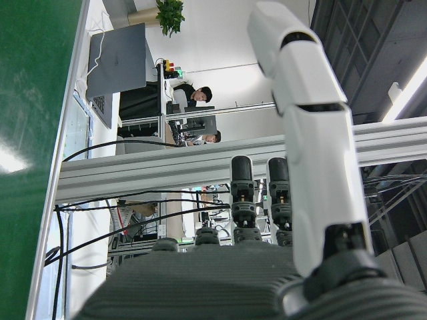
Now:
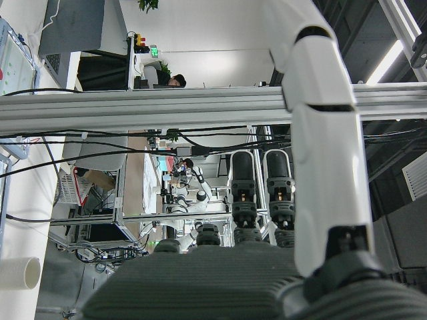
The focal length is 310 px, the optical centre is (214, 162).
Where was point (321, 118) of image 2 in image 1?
moved
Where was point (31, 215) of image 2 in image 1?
[91, 261]
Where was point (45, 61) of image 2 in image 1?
[92, 103]
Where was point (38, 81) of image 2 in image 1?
[92, 127]
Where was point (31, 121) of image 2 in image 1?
[109, 185]
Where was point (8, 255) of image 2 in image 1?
[74, 305]
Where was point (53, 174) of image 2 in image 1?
[106, 214]
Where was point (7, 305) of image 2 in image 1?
out of view
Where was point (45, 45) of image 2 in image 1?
[92, 87]
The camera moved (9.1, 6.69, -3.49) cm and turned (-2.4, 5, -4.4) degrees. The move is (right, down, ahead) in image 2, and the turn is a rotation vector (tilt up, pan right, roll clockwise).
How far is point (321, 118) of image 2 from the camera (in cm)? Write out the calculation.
Same point in image 1: it moved, so can't triangulate
Depth by eye ≈ 9.5 cm
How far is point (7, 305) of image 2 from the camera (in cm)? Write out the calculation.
Same point in image 1: out of view, so can't triangulate
Depth by eye ≈ 85.1 cm
